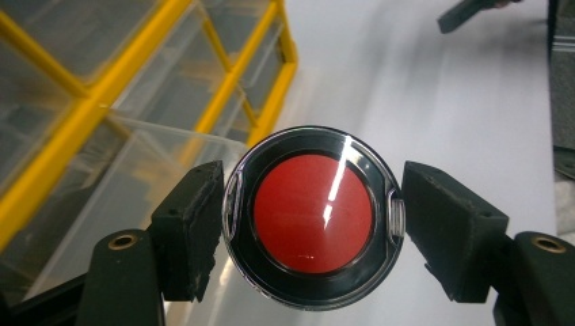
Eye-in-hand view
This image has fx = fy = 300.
In reality, the round red-centered disc is 3.3cm wide.
